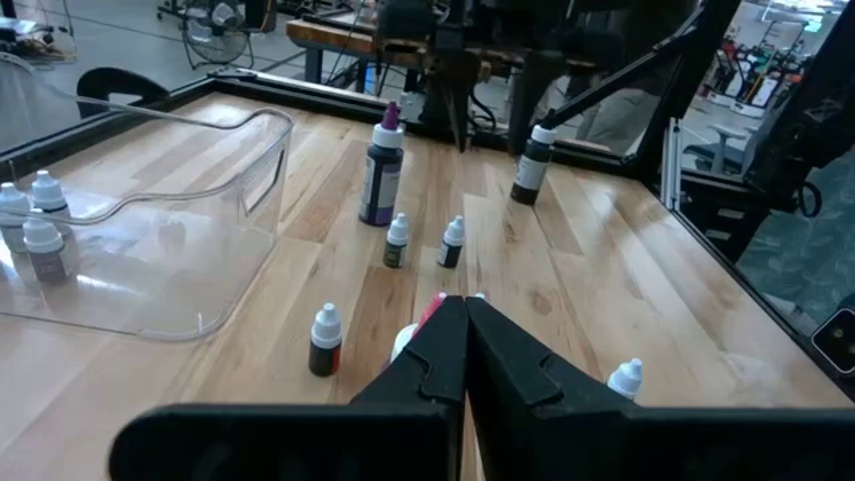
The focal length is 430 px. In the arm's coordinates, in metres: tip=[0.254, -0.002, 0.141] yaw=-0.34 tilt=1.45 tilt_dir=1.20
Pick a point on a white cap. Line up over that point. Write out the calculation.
White cap: at (327, 319)
Going straight down, the gripper lands: below the picture
Offset right in the picture ≈ -0.053 m
Offset up in the picture ≈ 0.114 m
Picture right, in the arm's axes = (cos(yaw), sin(yaw)) = (cos(-0.34), sin(-0.34)) = (0.943, -0.333)
Picture up, in the arm's axes = (-sin(yaw), cos(yaw)) = (0.333, 0.943)
Move = offset right · picture right + offset up · picture up = -0.053 · (0.943, -0.333) + 0.114 · (0.333, 0.943) = (-0.012, 0.125) m
New position = tip + move = (0.254, -0.002) + (-0.012, 0.125) = (0.242, 0.123) m
Distance to move = √((-0.012)² + 0.125²) = 0.126 m
Lined up to begin with (within 0.02 m)? 0.126 ≥ 0.02, so no
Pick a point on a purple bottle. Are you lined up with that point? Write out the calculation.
Purple bottle: at (384, 159)
Going straight down, the gripper lands: below the picture
Offset right in the picture ≈ -0.044 m
Offset up in the picture ≈ 0.302 m
Picture right, in the arm's axes = (cos(yaw), sin(yaw)) = (cos(-0.34), sin(-0.34)) = (0.943, -0.333)
Picture up, in the arm's axes = (-sin(yaw), cos(yaw)) = (0.333, 0.943)
Move = offset right · picture right + offset up · picture up = -0.044 · (0.943, -0.333) + 0.302 · (0.333, 0.943) = (0.059, 0.299) m
New position = tip + move = (0.254, -0.002) + (0.059, 0.299) = (0.313, 0.297) m
Distance to move = √(0.059² + 0.299²) = 0.305 m
Lined up (within 0.02 m)? 0.305 ≥ 0.02, so no
